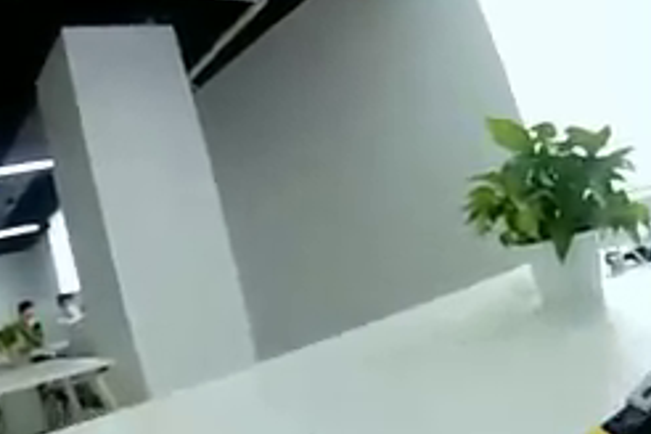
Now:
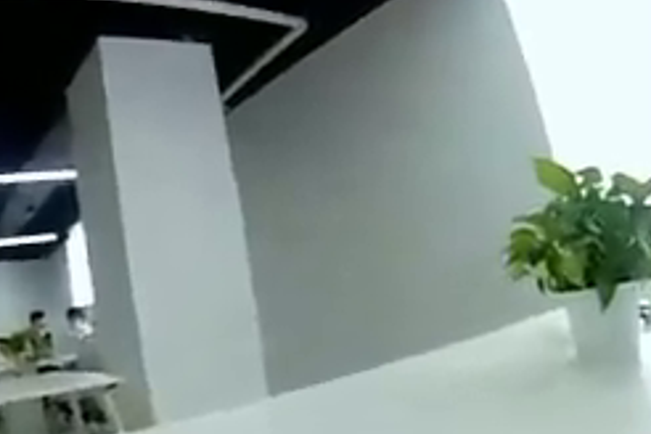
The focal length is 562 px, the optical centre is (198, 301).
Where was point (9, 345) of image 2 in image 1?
[1, 338]
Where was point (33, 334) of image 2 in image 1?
[22, 325]
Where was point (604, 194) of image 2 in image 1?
[556, 148]
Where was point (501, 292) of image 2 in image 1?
[469, 248]
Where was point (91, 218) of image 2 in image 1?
[70, 205]
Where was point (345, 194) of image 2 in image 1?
[317, 162]
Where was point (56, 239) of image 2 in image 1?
[38, 229]
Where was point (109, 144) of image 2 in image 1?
[81, 131]
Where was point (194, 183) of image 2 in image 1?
[168, 164]
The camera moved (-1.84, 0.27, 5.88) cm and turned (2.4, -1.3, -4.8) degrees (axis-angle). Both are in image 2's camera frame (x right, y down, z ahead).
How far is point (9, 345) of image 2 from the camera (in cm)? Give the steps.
Same point in image 1: (1, 338)
Lens distortion: too large to triangulate
Estimated depth: about 511.2 cm
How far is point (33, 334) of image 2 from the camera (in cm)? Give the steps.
Same point in image 1: (22, 325)
Lens distortion: too large to triangulate
Estimated depth: about 517.0 cm
